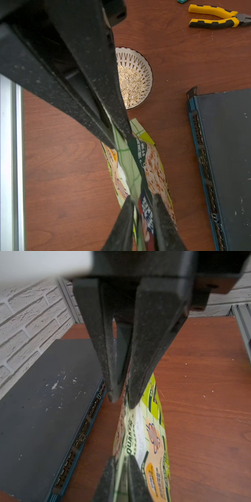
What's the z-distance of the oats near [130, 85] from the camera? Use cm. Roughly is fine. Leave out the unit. 28
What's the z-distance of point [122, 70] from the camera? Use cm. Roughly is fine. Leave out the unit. 29
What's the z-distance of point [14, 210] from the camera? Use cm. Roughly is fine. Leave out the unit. 29
